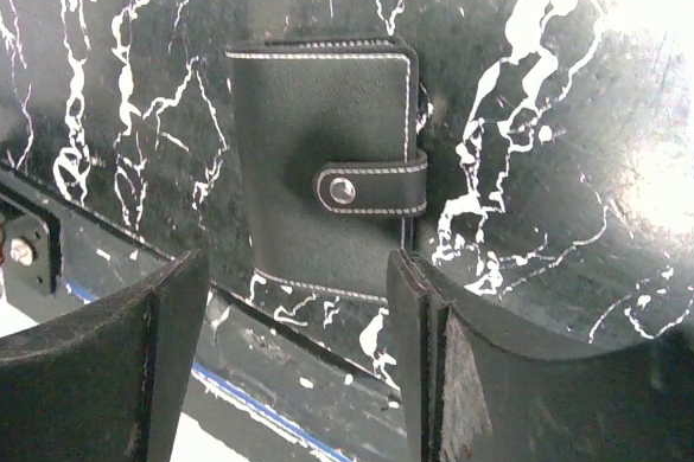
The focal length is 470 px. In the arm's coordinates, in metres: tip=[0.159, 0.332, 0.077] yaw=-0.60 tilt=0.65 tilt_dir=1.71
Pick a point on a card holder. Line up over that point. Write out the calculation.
Card holder: at (333, 165)
Going straight down, the gripper lands at: (342, 215)
Gap right in the picture: about -0.006 m
Gap up in the picture: about 0.019 m
Picture right, in the arm's axes = (cos(yaw), sin(yaw)) = (cos(-0.60), sin(-0.60)) = (0.825, -0.565)
Picture up, in the arm's axes = (-sin(yaw), cos(yaw)) = (0.565, 0.825)
Move = gap right * picture right + gap up * picture up = -0.006 * (0.825, -0.565) + 0.019 * (0.565, 0.825) = (0.006, 0.019) m
New position = tip + move = (0.159, 0.332) + (0.006, 0.019) = (0.165, 0.351) m
Length of the move = sqrt(0.006^2 + 0.019^2) = 0.01992 m
Lined up to begin with (within 0.02 m)? 0.01992 < 0.02, so yes
